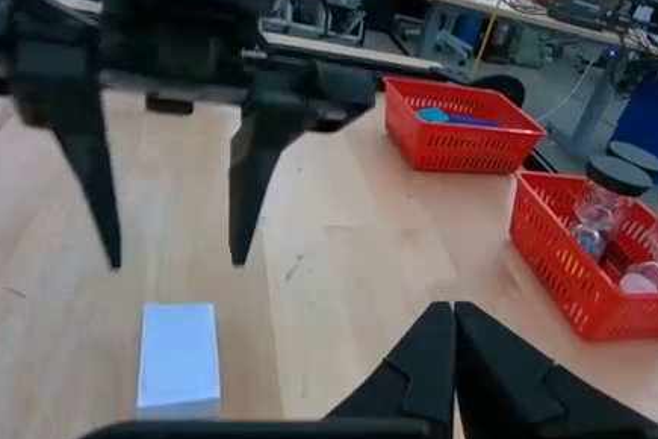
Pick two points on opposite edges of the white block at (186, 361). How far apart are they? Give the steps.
Physical size: about 3.3 cm
Edge pixels: (141, 361), (217, 361)
Size in pixels = 217 - 141 = 76 px
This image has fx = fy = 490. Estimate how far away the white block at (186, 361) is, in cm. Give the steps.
Distance = focal length * physical size / size in pixels = 490 * 3.3 / 76 = 21.3 cm
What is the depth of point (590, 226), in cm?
36.7
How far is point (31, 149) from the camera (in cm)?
36.4
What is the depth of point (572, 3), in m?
2.404
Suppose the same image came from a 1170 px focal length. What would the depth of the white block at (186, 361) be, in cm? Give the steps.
Distance = focal length * physical size / size in pixels = 1170 * 3.3 / 76 = 50.8 cm
